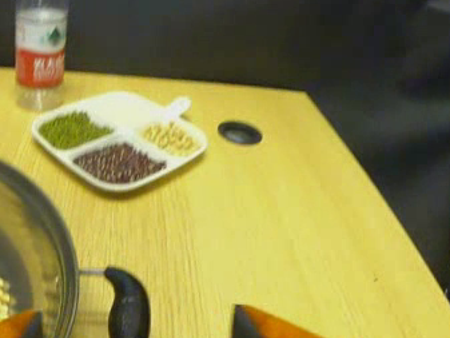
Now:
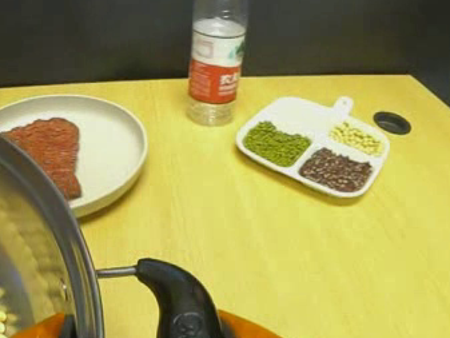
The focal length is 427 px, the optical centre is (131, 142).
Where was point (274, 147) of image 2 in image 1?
[71, 135]
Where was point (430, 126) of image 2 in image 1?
[291, 141]
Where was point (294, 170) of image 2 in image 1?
[69, 156]
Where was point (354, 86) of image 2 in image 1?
[218, 93]
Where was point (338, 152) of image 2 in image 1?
[138, 149]
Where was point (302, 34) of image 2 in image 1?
[164, 35]
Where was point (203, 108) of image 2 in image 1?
[32, 94]
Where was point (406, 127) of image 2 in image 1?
[256, 139]
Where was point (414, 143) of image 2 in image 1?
[254, 155]
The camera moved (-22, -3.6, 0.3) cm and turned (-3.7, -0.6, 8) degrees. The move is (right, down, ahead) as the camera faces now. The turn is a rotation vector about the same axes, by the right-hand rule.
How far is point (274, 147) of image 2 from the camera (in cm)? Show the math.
Match in image 1: (71, 135)
Lens distortion: too large to triangulate
Depth by eye ≈ 45.1 cm
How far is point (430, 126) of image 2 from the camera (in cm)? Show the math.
Match in image 1: (291, 141)
Lens distortion: too large to triangulate
Depth by eye ≈ 48.9 cm
